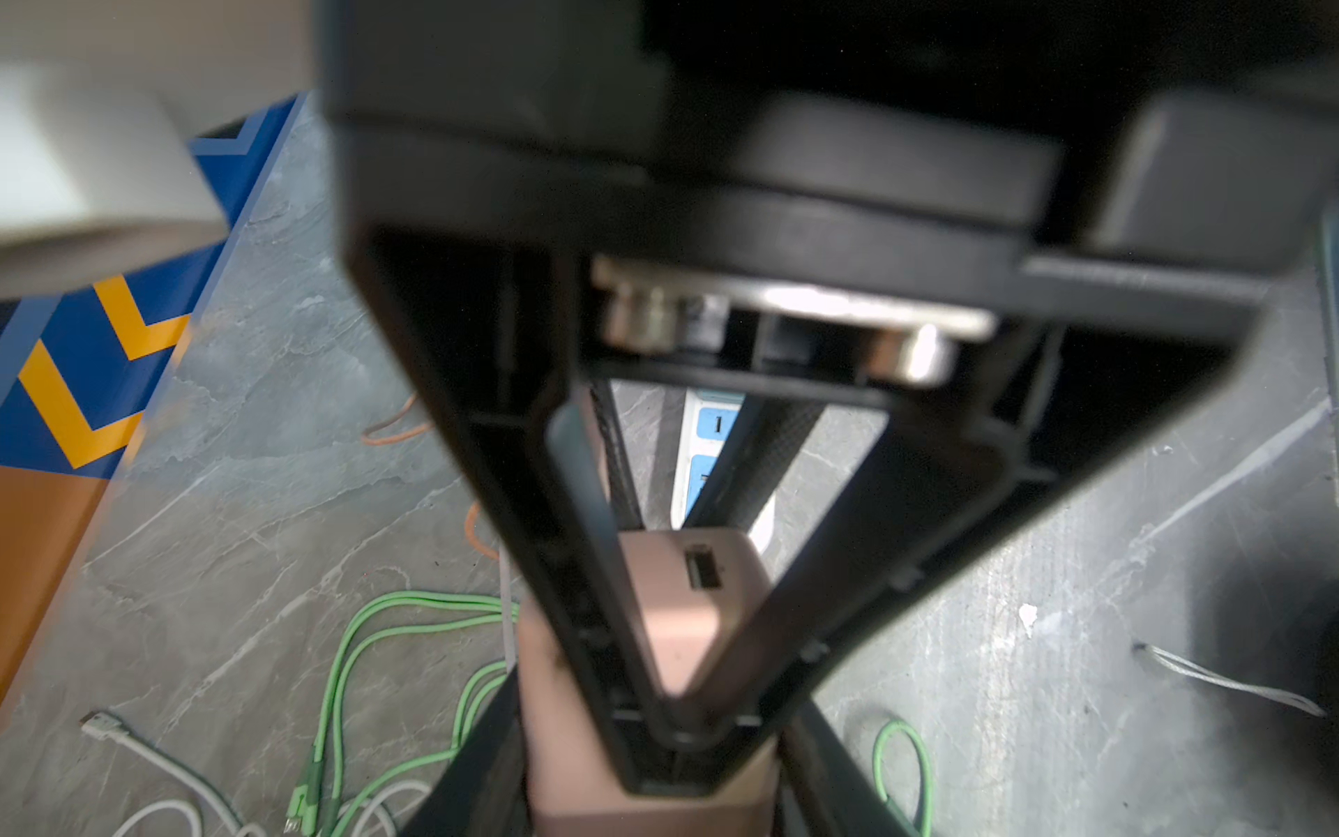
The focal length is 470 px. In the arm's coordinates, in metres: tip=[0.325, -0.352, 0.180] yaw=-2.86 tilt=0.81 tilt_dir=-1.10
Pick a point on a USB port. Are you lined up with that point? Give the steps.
USB port: at (702, 568)
Where the gripper would land if lowered vertically: (656, 674)
Error right in the picture ≈ 0.013 m
Error up in the picture ≈ 0.018 m
Picture right, in the arm's axes = (cos(yaw), sin(yaw)) = (cos(-2.86), sin(-2.86)) = (-0.961, -0.278)
Picture up, in the arm's axes = (-sin(yaw), cos(yaw)) = (0.278, -0.961)
Move = error right × picture right + error up × picture up = 0.013 × (-0.961, -0.278) + 0.018 × (0.278, -0.961) = (-0.007, -0.021) m
Goal = tip + move = (0.325, -0.352) + (-0.007, -0.021) = (0.318, -0.373) m
Length of the move = √((-0.007)² + (-0.021)²) = 0.022 m
Lined up (within 0.02 m)? 0.022 ≥ 0.02, so no
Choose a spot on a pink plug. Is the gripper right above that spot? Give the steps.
Pink plug: at (688, 637)
Where the gripper would land if lowered vertically: (656, 674)
Error right in the picture ≈ 0.010 m
Error up in the picture ≈ 0.010 m
Picture right, in the arm's axes = (cos(yaw), sin(yaw)) = (cos(-2.86), sin(-2.86)) = (-0.961, -0.278)
Picture up, in the arm's axes = (-sin(yaw), cos(yaw)) = (0.278, -0.961)
Move = error right × picture right + error up × picture up = 0.010 × (-0.961, -0.278) + 0.010 × (0.278, -0.961) = (-0.007, -0.012) m
Goal = tip + move = (0.325, -0.352) + (-0.007, -0.012) = (0.318, -0.364) m
Length of the move = √((-0.007)² + (-0.012)²) = 0.014 m
Lined up (within 0.02 m)? 0.014 < 0.02, so yes
